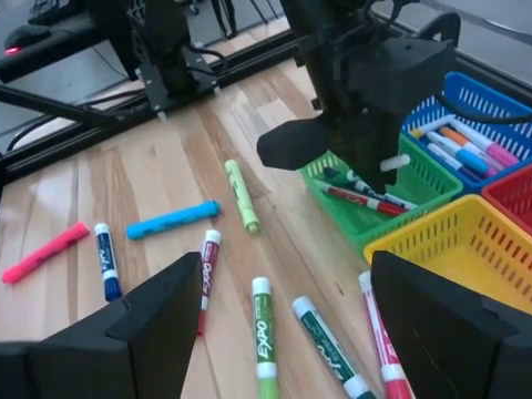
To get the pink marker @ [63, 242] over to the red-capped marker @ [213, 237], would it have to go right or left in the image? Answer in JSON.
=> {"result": "right"}
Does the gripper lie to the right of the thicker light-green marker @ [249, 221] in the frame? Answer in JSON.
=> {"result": true}
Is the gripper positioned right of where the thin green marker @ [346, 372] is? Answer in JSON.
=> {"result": false}
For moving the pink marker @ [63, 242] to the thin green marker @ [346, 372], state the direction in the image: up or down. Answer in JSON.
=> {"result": "down"}
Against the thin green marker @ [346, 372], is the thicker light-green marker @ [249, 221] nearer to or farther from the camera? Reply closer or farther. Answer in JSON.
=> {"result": "farther"}
